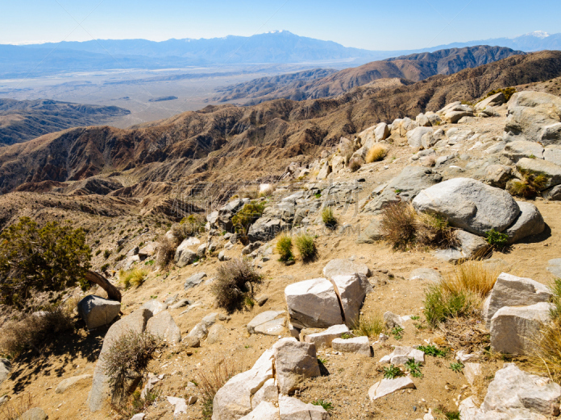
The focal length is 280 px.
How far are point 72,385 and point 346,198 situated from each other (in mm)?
8809

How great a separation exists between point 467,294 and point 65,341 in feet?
29.0

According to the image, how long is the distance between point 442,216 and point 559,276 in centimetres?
206

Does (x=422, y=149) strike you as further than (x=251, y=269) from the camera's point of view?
Yes

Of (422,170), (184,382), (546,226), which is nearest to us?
(184,382)

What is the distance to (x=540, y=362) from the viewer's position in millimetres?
2940

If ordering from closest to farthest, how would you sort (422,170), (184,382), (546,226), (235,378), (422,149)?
(235,378)
(184,382)
(546,226)
(422,170)
(422,149)

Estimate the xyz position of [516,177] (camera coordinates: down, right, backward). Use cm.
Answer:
(-80, 578, -728)

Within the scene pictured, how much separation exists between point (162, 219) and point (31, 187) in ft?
198

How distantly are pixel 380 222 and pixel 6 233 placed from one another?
9507mm

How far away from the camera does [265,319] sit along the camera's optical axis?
533 cm

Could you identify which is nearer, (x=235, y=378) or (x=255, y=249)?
(x=235, y=378)

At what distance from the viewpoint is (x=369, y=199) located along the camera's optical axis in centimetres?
938

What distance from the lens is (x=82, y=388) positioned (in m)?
5.25

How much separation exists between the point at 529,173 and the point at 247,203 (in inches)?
332

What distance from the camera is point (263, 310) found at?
5.91m

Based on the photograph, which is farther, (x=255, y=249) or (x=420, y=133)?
(x=420, y=133)

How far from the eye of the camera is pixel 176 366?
480 centimetres

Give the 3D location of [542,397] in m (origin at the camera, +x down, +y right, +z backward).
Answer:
(1.54, 2.13, -2.43)

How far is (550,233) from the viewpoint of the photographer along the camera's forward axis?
572 cm

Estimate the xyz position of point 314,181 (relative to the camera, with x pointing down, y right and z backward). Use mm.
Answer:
(-1672, 1974, -16690)

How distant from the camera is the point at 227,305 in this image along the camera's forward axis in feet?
21.1

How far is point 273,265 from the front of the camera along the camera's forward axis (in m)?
7.56
